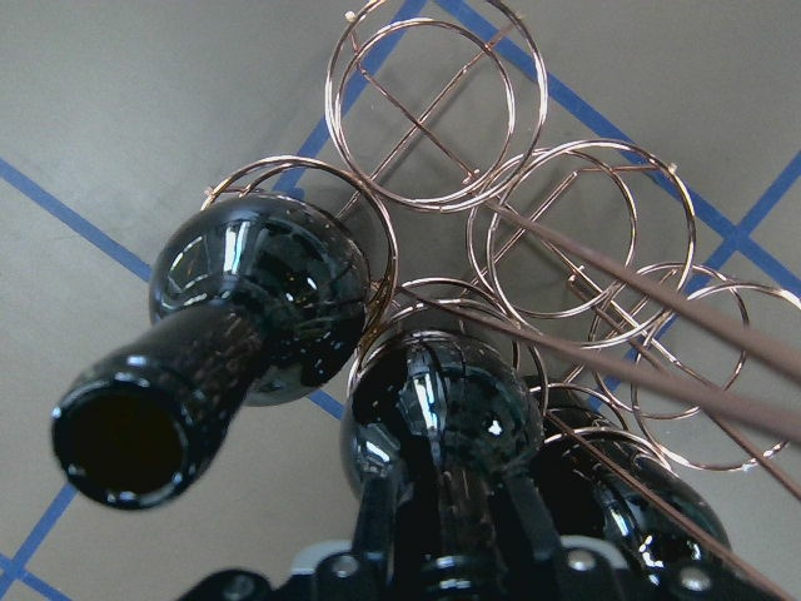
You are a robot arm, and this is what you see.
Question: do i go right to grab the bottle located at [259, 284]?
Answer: no

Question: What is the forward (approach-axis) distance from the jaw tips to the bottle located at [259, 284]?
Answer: 3.1cm

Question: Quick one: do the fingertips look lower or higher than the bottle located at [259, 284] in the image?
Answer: lower

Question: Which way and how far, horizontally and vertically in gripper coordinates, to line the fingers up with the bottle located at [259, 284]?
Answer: 5.7cm to the left, 6.0cm up

